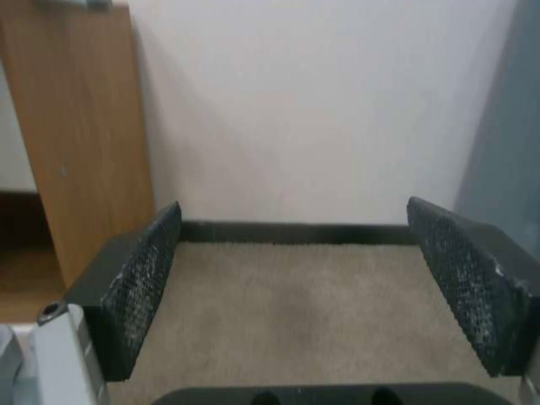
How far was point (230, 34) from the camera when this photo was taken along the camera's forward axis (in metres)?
0.57

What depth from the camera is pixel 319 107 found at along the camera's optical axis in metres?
0.62

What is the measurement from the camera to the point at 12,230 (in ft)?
2.06

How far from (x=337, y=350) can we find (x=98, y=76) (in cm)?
58.4

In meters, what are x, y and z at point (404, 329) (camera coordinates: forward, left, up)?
(0.610, -0.302, -0.215)

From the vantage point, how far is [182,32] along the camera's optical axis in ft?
1.85

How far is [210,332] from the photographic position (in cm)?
56.7

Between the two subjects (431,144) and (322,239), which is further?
(322,239)

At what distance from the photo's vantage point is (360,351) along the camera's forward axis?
1.843 feet

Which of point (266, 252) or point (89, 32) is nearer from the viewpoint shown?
point (89, 32)

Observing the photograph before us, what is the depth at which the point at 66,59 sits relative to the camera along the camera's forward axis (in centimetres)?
37.1

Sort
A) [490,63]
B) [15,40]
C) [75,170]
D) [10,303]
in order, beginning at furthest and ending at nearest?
[490,63] > [10,303] > [75,170] > [15,40]

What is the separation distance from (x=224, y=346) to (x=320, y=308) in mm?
227

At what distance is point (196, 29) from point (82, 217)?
13.78 inches

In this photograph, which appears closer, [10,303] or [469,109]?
[10,303]

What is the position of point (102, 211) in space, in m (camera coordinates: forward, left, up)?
(0.473, 0.295, -0.012)

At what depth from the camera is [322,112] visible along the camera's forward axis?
2.040ft

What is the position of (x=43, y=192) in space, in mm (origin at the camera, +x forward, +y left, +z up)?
(344, 290, 9)

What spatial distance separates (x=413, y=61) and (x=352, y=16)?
0.16 meters

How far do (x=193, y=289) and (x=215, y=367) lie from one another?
0.561 ft

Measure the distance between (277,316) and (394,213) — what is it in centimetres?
38.2

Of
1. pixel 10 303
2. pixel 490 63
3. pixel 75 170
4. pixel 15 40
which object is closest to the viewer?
pixel 15 40

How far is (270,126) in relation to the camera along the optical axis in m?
0.64
